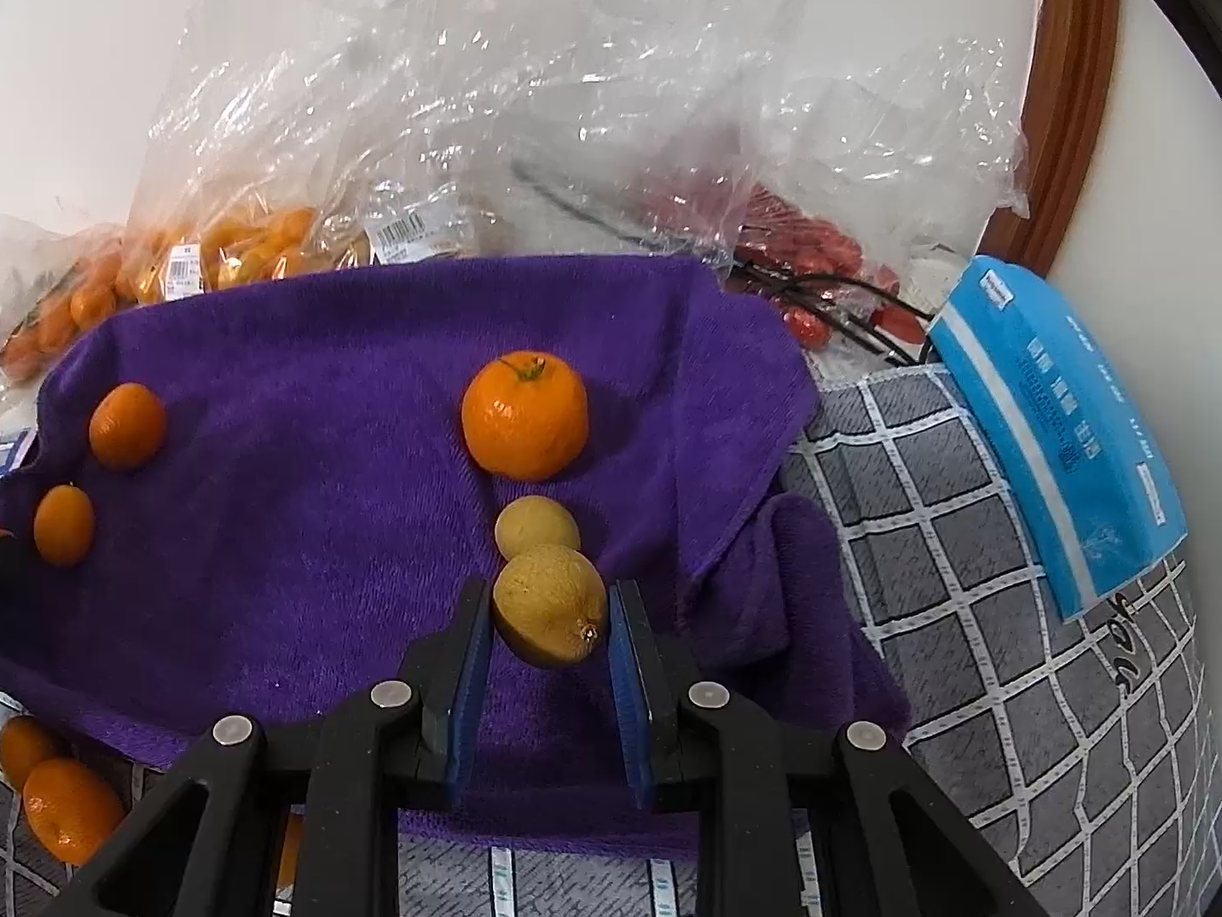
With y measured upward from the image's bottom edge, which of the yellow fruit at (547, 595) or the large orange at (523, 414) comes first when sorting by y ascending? the yellow fruit
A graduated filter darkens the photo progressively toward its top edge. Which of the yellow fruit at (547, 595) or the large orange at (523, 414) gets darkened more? the large orange
